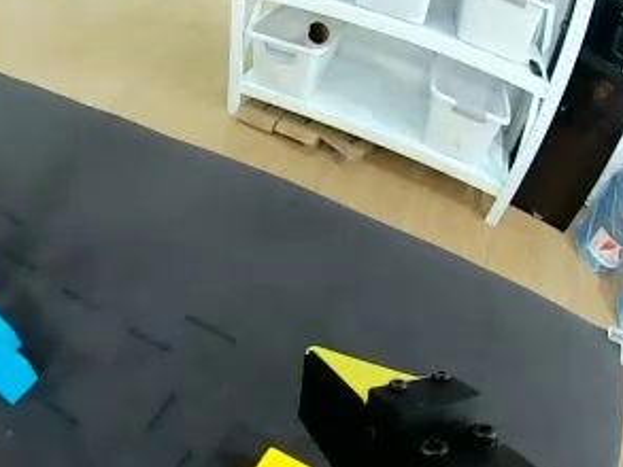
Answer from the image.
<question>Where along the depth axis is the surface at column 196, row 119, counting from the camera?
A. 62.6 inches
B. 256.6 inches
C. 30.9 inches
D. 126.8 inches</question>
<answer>A</answer>
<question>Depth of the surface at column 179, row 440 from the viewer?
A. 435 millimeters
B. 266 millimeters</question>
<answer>B</answer>
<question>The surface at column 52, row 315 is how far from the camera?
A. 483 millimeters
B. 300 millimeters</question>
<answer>B</answer>
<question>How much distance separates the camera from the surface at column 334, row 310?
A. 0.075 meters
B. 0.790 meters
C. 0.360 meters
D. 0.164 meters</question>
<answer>C</answer>
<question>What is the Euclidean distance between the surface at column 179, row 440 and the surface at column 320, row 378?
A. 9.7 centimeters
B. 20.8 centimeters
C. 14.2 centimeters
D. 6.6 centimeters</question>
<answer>B</answer>
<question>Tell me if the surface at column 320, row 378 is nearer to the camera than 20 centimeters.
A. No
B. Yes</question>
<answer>B</answer>
